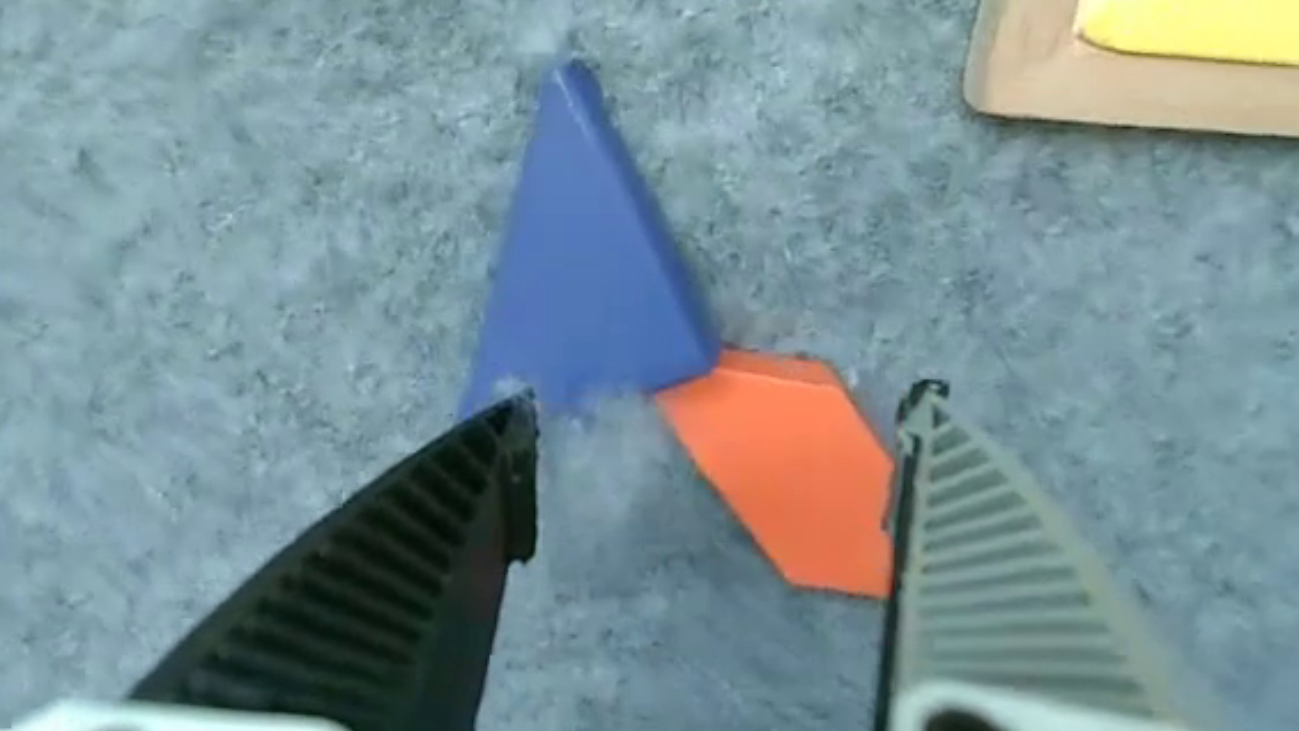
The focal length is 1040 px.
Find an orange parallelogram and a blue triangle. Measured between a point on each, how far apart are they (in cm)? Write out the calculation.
Orange parallelogram: pixel (771, 428), depth ≈ 15.8 cm
Blue triangle: pixel (596, 309), depth ≈ 14.8 cm
Offset in the image plane ≈ 3.2 cm
Depth offset = 15.8 − 14.8 = 1.0 cm
Straight-line distance = √(offset in the image plane² + depth offset²) = √(3.2² + 1.0²) = 3.4 cm
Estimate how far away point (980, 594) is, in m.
0.088
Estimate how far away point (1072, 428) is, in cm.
17.1
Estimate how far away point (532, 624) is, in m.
0.187
